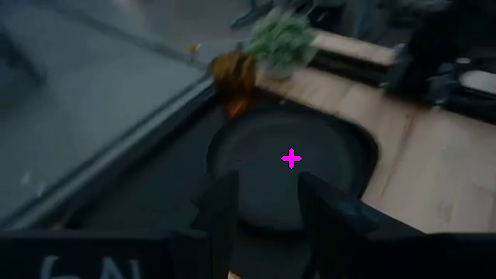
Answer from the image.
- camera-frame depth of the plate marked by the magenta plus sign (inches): 17.5
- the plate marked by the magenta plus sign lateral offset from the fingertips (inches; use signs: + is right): 2.4
